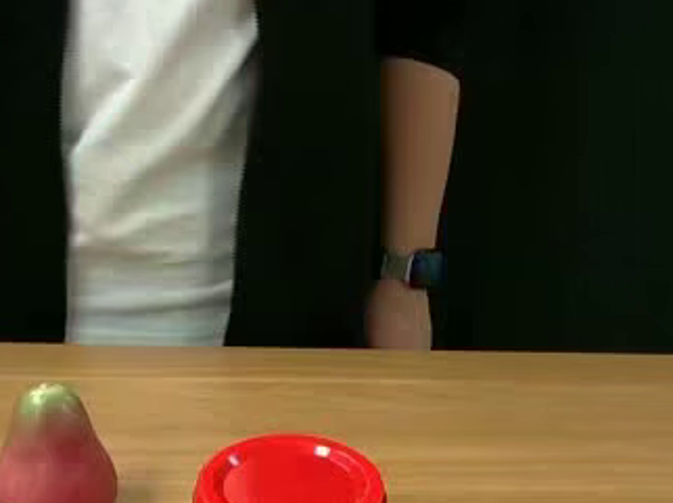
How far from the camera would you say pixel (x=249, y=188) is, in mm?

650 mm.

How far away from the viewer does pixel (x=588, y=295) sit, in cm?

89.4 cm.

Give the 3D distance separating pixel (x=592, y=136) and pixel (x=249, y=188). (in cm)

38.0 cm.

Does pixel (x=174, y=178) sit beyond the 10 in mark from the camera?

Yes.

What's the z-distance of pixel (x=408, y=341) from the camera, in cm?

70.1 cm.

